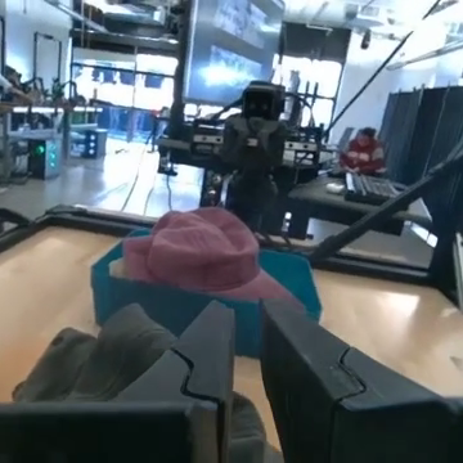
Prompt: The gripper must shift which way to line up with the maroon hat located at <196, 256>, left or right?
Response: left

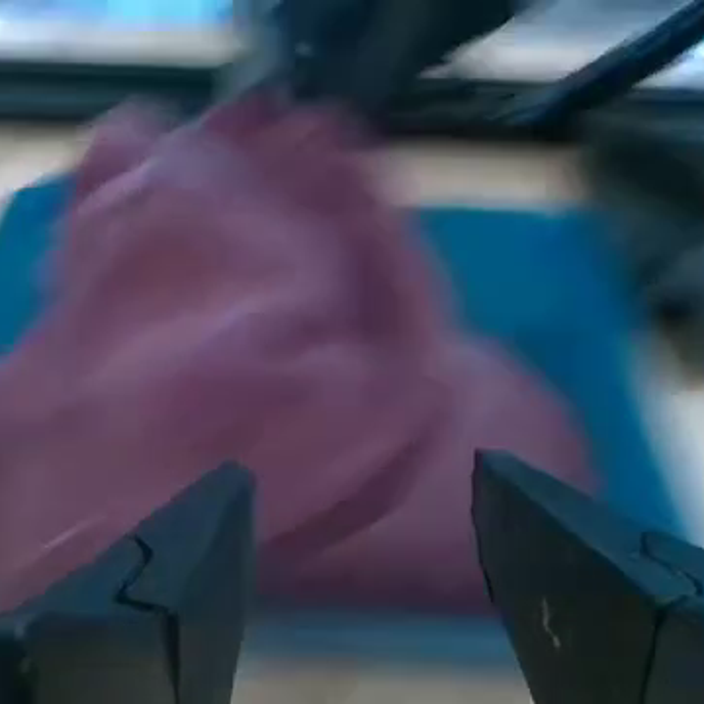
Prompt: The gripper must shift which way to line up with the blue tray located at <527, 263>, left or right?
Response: right

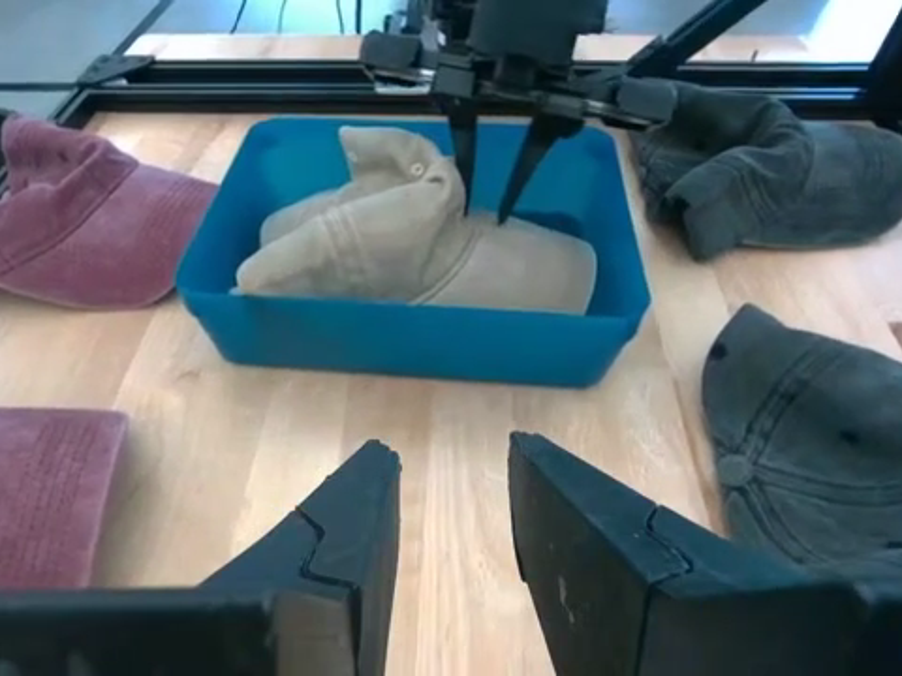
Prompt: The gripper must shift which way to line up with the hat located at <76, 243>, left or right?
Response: left

